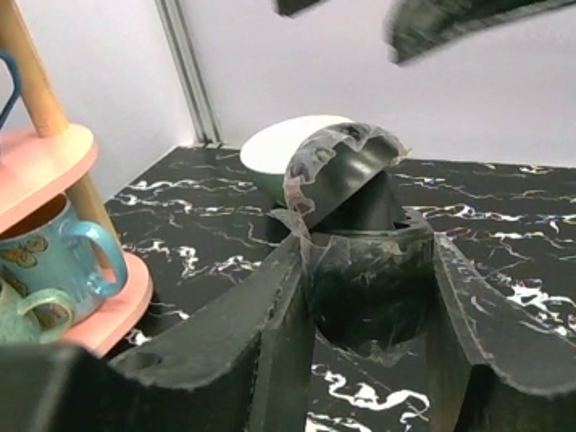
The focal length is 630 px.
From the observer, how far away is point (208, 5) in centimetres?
96.6

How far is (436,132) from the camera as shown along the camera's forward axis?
0.893 metres

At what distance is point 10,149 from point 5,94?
0.319 ft

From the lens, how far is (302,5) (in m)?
0.197

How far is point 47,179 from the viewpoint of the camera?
1.897ft

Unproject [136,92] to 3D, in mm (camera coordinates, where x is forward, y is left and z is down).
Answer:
(985, 228, -189)

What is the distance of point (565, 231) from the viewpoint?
2.143ft

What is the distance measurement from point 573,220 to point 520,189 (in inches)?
3.54

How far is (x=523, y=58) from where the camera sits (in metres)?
0.775

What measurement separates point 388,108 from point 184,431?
0.892 meters

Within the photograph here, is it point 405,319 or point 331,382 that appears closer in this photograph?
point 405,319

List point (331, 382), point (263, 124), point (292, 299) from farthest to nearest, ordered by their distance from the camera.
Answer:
1. point (263, 124)
2. point (331, 382)
3. point (292, 299)

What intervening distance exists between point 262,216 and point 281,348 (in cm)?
73.9

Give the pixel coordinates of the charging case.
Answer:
(362,260)

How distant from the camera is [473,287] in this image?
0.105m

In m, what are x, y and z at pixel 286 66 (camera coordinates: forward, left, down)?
(0.961, 0.001, -0.229)

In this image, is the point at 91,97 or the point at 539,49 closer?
the point at 539,49

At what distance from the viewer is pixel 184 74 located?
104.8 cm
